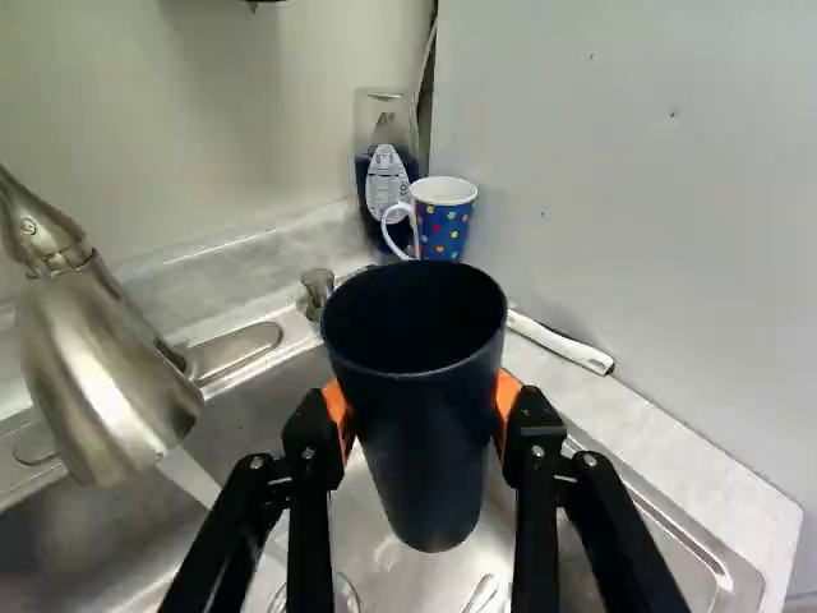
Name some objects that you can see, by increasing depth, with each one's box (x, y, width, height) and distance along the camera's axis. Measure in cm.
stainless steel sink: [0, 349, 763, 264], 29.5 cm
white handled brush: [507, 308, 107, 67], 36.4 cm
blue polka dot mug: [380, 176, 97, 86], 37.9 cm
metal spoon: [462, 573, 38, 40], 38.0 cm
dish soap bottle: [355, 88, 65, 166], 39.7 cm

